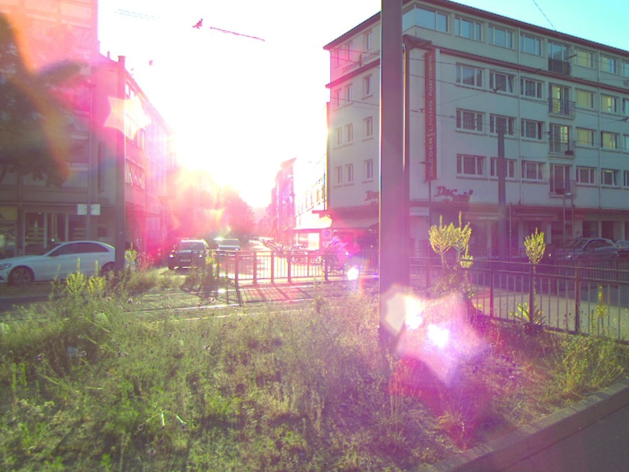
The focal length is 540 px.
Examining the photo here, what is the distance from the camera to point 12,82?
25.6 m

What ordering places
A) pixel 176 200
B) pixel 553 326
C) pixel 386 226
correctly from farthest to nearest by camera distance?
pixel 176 200 → pixel 553 326 → pixel 386 226

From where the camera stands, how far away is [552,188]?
38.6m

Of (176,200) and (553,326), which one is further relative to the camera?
(176,200)

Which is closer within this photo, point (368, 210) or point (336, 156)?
point (368, 210)

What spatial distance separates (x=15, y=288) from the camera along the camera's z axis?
13156 millimetres

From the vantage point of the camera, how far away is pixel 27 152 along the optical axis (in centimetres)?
2271

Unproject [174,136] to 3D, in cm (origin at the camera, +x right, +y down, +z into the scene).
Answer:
(-1661, -1137, 6381)

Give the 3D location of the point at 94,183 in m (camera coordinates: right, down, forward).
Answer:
(-12.53, -2.89, 30.63)

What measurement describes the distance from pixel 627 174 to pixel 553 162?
366 inches

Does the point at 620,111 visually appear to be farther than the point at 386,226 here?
Yes

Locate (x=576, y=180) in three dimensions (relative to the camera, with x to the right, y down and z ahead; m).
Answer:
(19.70, -4.06, 40.22)

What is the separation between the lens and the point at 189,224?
3058 inches

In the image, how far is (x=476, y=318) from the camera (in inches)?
307

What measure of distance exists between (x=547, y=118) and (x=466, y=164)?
28.6 feet

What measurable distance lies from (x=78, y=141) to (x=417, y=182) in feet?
62.3

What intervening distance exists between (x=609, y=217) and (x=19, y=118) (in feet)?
138

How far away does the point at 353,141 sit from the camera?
38.2 metres

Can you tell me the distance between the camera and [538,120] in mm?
38632

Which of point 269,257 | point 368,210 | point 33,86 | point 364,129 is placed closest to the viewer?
point 269,257

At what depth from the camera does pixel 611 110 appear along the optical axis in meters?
42.5

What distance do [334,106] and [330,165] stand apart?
13.8 ft

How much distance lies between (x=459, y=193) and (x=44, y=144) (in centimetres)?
2212
